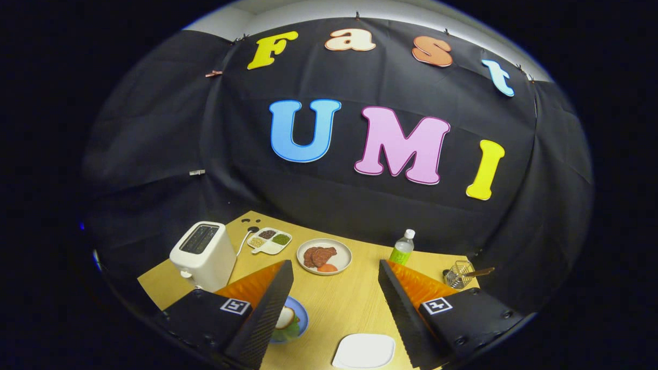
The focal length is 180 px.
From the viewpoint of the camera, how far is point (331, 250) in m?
0.633

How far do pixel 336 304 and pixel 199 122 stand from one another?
3.954ft

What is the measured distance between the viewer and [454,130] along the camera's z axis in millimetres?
550

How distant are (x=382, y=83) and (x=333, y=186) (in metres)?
0.545

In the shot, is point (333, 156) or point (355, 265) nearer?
point (355, 265)

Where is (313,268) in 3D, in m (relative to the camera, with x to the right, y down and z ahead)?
(-0.059, 0.326, 0.546)

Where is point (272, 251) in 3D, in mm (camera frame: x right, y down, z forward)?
(-221, 285, 606)

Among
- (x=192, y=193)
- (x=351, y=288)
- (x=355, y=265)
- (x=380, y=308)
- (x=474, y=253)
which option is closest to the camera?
(x=380, y=308)

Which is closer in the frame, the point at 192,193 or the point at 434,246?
the point at 434,246

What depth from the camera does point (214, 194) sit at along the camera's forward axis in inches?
38.55

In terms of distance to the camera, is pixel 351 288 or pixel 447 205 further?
pixel 447 205

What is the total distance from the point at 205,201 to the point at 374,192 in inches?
40.54

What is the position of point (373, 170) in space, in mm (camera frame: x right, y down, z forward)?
(177, -67, 701)

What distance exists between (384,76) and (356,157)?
41.6cm

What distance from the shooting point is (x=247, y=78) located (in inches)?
28.70

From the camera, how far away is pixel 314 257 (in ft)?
1.884

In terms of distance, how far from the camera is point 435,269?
1.733 ft

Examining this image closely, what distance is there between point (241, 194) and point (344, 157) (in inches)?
26.02

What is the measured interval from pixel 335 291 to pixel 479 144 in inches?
33.68

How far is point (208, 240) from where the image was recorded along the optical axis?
389 millimetres

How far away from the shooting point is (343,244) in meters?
0.712

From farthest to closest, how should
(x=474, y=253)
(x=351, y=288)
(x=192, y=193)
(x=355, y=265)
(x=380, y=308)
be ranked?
(x=192, y=193)
(x=474, y=253)
(x=355, y=265)
(x=351, y=288)
(x=380, y=308)

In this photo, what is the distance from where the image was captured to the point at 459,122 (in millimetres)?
531
